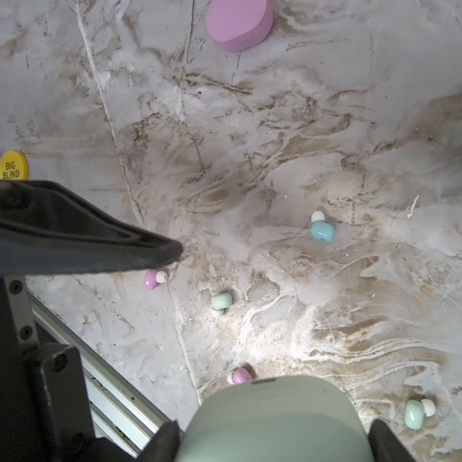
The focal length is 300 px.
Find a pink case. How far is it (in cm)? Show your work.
Location: (239, 21)
Edges: (206, 26), (272, 26)
Apparent size = 272 - 206 = 66 px
True size ≈ 6.0 cm
Depth = focal length * true size / apparent size = 300 * 6.0 / 66 = 27.3 cm
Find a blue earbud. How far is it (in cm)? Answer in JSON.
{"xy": [320, 227], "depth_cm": 26.2}
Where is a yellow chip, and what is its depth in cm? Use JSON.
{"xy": [11, 164], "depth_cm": 39.8}
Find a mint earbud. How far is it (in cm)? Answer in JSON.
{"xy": [415, 412], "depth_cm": 24.6}
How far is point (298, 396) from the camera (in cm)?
9.0
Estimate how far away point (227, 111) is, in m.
0.298
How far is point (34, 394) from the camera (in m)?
0.124
